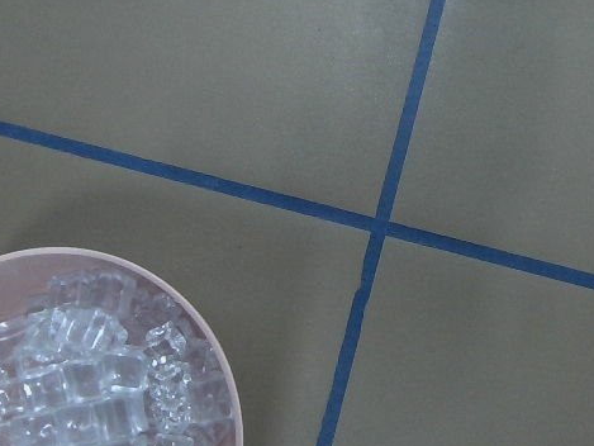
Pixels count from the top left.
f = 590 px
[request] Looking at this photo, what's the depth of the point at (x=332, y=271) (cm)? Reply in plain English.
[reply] Roughly 40.1 cm from the viewpoint.
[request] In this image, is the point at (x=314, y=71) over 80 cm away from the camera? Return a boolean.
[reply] False
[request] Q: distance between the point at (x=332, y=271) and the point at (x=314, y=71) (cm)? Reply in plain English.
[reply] Estimated: 14.2 cm.
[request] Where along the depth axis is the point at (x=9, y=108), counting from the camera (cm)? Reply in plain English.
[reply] Approximately 42.6 cm.
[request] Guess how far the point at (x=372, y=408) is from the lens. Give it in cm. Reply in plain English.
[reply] I'd say 39.2 cm.
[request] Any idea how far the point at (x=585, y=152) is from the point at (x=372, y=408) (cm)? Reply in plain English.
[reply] I'd say 22.8 cm.
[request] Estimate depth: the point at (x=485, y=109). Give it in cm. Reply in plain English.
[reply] 40.2 cm, roughly.
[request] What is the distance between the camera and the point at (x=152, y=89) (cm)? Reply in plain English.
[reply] 42.0 cm, roughly.
